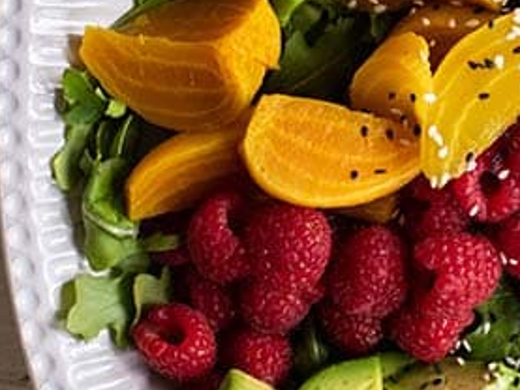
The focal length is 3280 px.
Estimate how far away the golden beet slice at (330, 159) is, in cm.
82.3
